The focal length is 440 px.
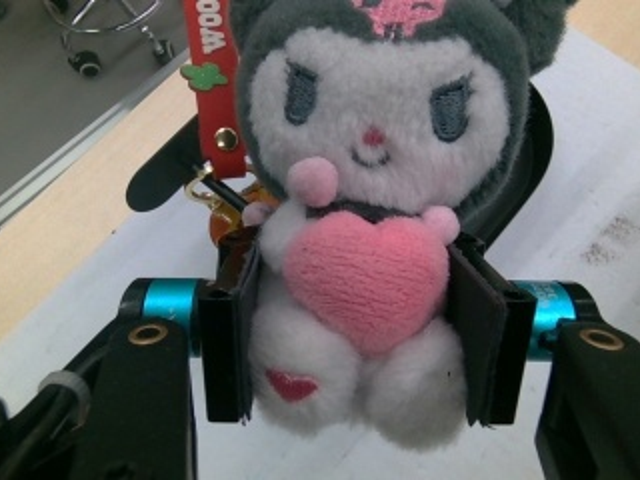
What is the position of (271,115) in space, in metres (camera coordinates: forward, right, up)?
(0.072, -0.008, 0.021)

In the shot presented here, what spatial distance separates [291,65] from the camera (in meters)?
0.070

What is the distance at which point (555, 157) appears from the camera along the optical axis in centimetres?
35.8

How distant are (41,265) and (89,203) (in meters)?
0.063

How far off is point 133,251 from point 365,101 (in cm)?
30.8

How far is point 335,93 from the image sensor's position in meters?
0.068

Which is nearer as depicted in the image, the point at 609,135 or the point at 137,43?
the point at 609,135

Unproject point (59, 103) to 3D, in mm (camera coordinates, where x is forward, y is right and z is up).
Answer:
(1086, -672, 353)

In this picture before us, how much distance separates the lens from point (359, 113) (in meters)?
0.068

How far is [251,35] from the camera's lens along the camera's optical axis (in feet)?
0.250

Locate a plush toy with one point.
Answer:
(371,231)

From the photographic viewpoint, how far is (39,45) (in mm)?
1126

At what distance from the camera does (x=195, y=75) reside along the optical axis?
13.0 cm

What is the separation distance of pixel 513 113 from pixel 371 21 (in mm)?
28

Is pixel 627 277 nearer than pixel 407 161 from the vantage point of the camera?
No

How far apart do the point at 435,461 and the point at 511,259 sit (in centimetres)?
15.7

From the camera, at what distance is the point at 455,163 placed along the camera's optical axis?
0.235 feet

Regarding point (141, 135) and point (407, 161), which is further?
point (141, 135)
